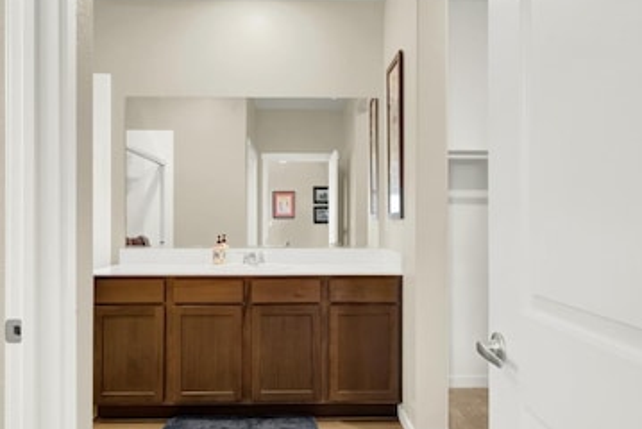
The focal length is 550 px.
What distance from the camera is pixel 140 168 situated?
3.63 metres

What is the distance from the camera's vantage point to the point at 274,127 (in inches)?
145

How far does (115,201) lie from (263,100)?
3.85 ft

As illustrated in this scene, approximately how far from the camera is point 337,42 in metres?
3.67

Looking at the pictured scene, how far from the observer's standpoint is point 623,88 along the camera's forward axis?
2.46 ft

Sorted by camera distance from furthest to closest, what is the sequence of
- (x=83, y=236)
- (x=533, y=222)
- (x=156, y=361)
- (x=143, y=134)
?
(x=143, y=134) → (x=156, y=361) → (x=83, y=236) → (x=533, y=222)

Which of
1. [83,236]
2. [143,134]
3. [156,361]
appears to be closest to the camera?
[83,236]

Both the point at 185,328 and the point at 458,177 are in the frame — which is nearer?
the point at 185,328

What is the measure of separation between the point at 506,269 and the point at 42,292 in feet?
3.29

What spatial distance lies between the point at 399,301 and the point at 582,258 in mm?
2367

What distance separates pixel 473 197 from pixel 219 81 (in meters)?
1.85

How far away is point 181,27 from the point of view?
11.9 ft

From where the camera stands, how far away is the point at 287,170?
368 centimetres

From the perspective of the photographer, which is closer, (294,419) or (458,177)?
(294,419)

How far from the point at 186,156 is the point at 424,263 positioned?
177 centimetres

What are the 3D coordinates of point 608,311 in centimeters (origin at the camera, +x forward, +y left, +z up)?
(78, -40, -14)

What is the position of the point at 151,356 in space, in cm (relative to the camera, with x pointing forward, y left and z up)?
(309, 97, -81)

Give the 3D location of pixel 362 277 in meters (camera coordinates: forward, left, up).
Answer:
(3.16, -0.23, -0.36)

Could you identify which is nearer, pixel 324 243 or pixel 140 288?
pixel 140 288

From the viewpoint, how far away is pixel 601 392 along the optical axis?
0.79m

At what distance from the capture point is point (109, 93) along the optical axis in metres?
3.58

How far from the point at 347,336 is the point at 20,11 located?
2.39 metres

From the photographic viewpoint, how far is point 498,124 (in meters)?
1.16
